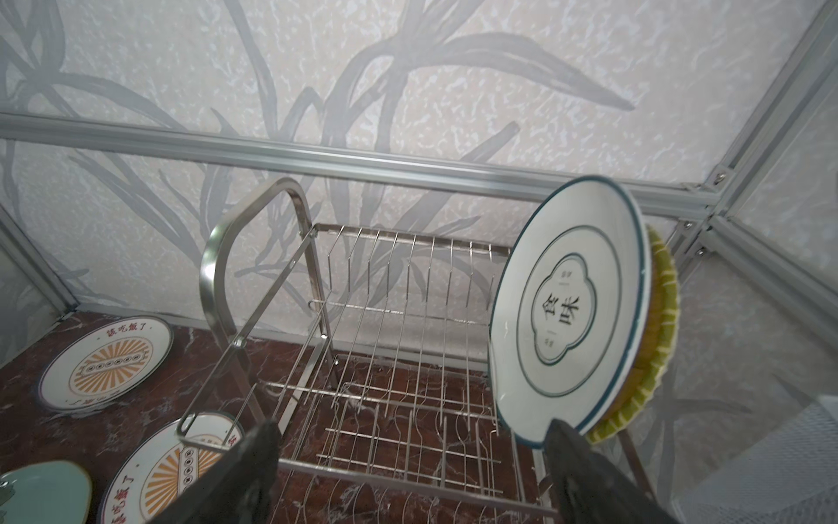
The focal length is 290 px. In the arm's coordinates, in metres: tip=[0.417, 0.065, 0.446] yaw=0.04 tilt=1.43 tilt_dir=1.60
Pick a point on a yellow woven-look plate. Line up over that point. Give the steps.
Yellow woven-look plate: at (659, 339)
Going straight down, the gripper lands: below the picture
Offset right in the picture: about 0.144 m
Offset up in the picture: about 0.066 m
Picture right, in the arm's axes = (cos(yaw), sin(yaw)) = (cos(0.04), sin(0.04)) = (0.999, 0.040)
Picture up, in the arm's axes = (-sin(yaw), cos(yaw)) = (-0.040, 0.999)
Move = offset right * picture right + offset up * picture up = 0.144 * (0.999, 0.040) + 0.066 * (-0.040, 0.999) = (0.141, 0.072) m
Target = tip + move = (0.417, 0.065) + (0.141, 0.072) = (0.558, 0.137) m
Distance to move = sqrt(0.141^2 + 0.072^2) = 0.158 m
Already lined up (within 0.02 m)? 0.158 >= 0.02, so no
